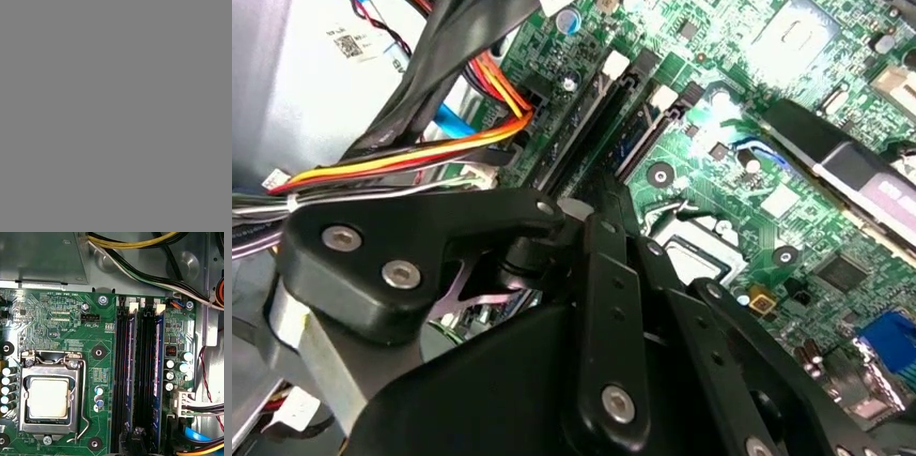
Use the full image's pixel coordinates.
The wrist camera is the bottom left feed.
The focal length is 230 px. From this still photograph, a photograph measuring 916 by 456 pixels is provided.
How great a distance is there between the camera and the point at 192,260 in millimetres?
207

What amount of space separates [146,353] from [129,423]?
0.181ft

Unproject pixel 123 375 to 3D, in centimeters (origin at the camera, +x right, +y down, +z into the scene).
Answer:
(0.9, 2.5, 18.6)

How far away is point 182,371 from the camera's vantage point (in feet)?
0.605

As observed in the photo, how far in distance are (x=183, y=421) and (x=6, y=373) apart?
14.3 cm

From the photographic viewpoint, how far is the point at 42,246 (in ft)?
0.439

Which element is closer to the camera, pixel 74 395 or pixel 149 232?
pixel 74 395

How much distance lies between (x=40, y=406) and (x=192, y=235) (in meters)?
0.198

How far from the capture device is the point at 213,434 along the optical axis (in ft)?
0.665

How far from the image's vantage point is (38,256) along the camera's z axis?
0.148 m

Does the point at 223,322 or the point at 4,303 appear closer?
the point at 4,303

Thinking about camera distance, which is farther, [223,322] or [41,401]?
[223,322]

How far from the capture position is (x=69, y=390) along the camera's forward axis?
183 millimetres

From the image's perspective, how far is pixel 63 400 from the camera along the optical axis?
7.18 inches

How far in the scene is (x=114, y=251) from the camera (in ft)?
0.601

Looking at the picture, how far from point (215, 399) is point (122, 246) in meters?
0.153

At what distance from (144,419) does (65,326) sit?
3.89 inches

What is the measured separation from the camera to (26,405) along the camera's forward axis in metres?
0.182

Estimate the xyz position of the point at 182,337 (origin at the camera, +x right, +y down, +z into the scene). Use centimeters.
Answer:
(5.9, -0.6, 19.3)

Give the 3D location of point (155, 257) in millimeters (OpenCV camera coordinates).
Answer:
(39, -77, 207)
